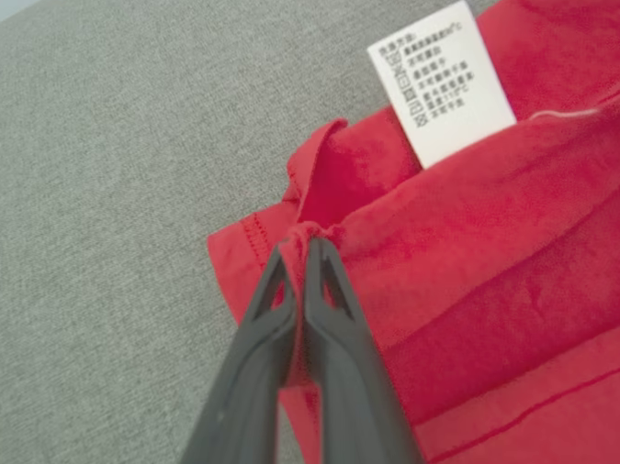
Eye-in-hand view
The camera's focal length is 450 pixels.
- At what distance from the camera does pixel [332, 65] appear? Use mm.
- 174 mm.
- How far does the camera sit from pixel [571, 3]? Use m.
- I'd say 0.136 m.
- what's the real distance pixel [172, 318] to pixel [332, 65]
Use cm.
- 11.2 cm
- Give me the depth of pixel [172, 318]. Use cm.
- Around 14.4 cm.
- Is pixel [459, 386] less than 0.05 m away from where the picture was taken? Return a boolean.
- false
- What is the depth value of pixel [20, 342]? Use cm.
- About 15.5 cm from the camera.
